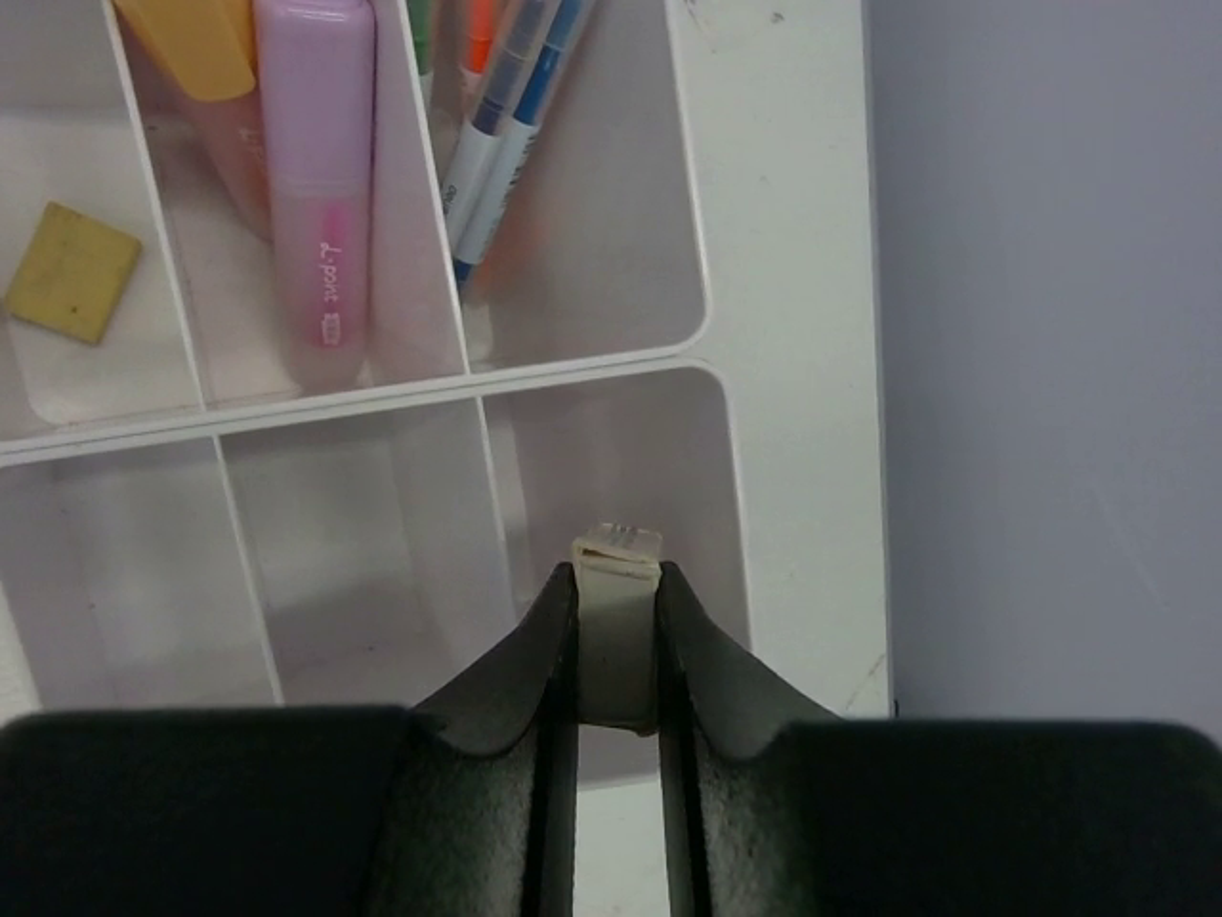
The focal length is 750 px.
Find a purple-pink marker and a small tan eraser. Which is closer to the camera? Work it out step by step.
Purple-pink marker: at (316, 42), depth: about 15.4 cm
Small tan eraser: at (79, 262), depth: about 20.2 cm
Compare the depths: 15.4 < 20.2
Closer: purple-pink marker
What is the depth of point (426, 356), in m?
0.178
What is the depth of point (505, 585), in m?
0.164
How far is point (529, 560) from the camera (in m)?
0.281
